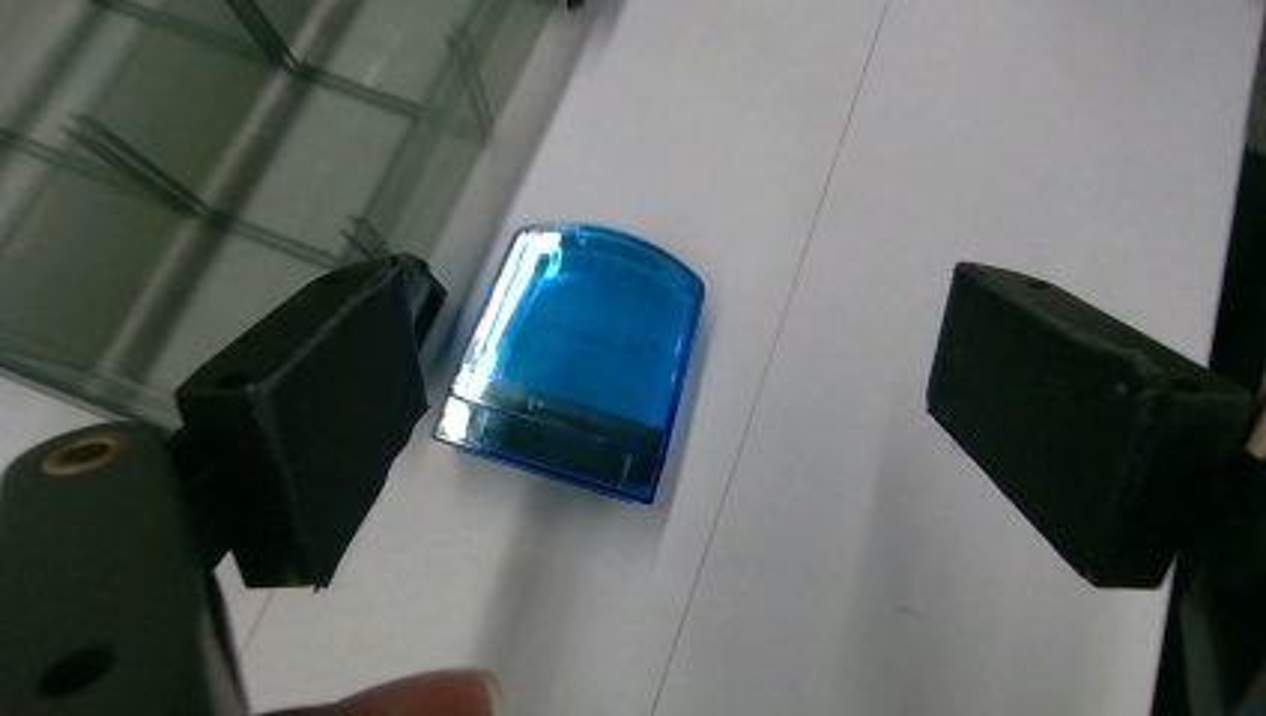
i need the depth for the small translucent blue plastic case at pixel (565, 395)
14.3 centimeters
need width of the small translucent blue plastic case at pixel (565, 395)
4.7 centimeters
